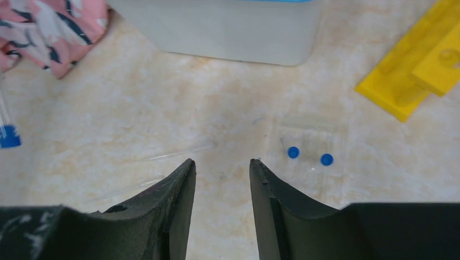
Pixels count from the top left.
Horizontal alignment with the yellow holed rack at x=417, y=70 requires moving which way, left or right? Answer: right
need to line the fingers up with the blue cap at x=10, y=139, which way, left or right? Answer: left
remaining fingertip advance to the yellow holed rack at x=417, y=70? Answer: around 12.1 cm
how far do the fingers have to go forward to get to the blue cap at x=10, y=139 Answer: around 3.2 cm
